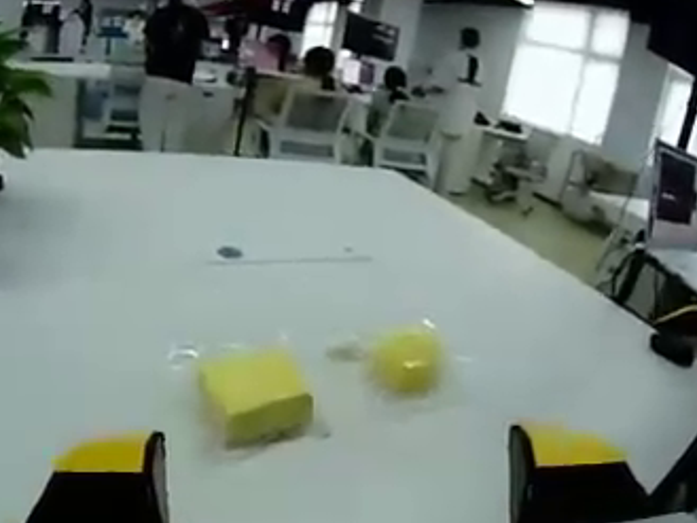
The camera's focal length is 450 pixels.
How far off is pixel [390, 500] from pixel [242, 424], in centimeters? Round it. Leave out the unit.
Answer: 14
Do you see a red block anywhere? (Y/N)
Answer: N.
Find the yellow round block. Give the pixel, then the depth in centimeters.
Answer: [405, 358], 47 cm
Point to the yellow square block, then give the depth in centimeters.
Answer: [255, 394], 37 cm
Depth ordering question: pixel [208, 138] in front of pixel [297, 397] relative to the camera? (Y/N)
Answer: N.
